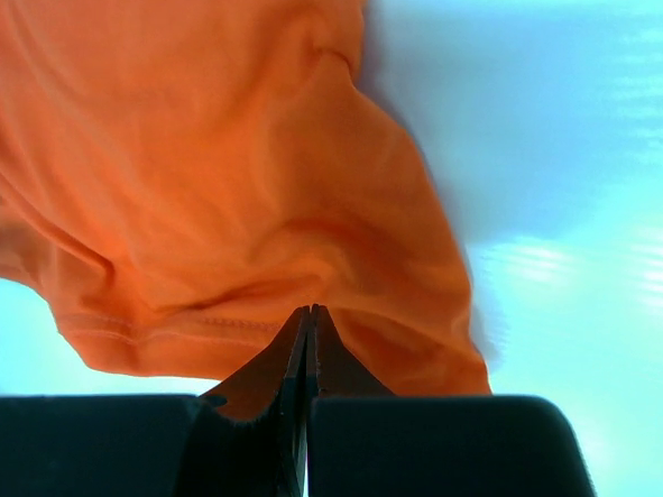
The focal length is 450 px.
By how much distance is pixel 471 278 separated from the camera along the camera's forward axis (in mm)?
163

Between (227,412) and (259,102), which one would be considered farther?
(259,102)

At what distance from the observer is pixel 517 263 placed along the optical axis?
0.500 feet

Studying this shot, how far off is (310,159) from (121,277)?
5.16 inches

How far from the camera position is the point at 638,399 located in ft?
0.511

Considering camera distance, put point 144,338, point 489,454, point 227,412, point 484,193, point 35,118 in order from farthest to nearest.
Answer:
point 144,338 → point 35,118 → point 484,193 → point 227,412 → point 489,454

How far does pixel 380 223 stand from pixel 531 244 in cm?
5.0

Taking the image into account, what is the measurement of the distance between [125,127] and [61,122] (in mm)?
37

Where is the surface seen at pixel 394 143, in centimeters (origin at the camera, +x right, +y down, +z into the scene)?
(2.0, -3.3, 14.0)

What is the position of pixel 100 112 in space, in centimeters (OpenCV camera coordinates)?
(-7.8, -4.6, 14.9)

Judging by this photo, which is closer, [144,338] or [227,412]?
[227,412]

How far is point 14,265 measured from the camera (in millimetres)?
260

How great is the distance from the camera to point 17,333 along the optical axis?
0.379 meters

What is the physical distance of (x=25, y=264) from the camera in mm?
254

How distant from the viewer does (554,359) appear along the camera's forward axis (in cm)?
16.3

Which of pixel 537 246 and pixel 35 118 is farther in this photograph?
pixel 35 118

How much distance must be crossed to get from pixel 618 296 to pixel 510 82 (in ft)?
0.253

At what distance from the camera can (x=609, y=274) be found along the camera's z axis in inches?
5.54

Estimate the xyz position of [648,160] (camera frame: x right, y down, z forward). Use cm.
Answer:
(8.8, -2.4, 12.2)

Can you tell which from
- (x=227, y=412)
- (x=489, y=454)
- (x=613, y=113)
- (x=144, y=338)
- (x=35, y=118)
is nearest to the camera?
(x=489, y=454)

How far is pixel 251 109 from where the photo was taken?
137 mm

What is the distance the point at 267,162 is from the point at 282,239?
1.19 inches

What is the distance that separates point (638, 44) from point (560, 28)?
0.019 meters
